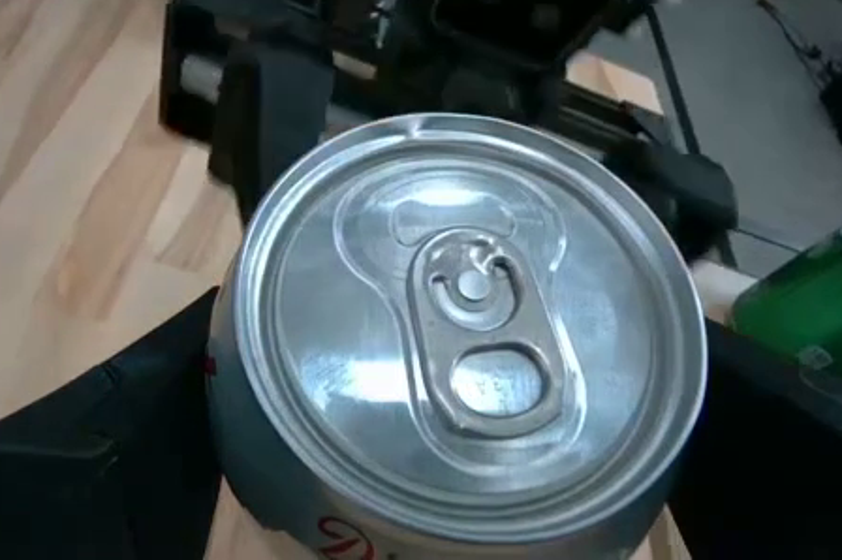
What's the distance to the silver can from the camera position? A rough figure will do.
roughly 7 centimeters
